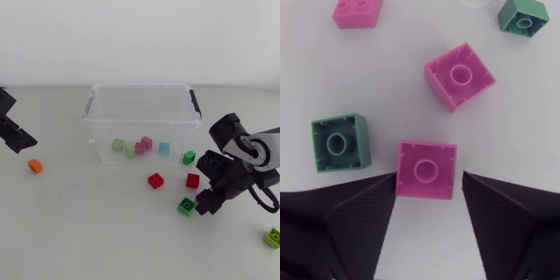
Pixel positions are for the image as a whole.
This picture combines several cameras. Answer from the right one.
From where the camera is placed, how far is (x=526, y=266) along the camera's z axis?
0.046 m

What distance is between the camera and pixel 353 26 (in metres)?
0.119

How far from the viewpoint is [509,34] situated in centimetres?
12.2

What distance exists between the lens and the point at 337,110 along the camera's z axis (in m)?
0.121

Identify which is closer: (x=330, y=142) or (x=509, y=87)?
(x=330, y=142)

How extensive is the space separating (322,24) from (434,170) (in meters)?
0.152

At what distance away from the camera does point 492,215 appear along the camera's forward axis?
0.076 meters

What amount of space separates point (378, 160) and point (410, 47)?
83 mm

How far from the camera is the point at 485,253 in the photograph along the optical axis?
0.083 m

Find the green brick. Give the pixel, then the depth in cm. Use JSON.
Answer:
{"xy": [340, 143], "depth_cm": 10.9}

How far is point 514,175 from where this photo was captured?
0.122 meters

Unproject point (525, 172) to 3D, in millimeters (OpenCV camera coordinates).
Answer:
(78, 25, 122)

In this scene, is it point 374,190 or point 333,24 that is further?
point 333,24

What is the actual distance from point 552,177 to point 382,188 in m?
0.130

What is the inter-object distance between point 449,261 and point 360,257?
8.2 centimetres

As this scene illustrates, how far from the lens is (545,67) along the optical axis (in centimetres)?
12.2

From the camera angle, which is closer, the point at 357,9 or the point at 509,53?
the point at 357,9

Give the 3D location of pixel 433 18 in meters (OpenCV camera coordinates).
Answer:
(0.009, -0.095, 0.122)
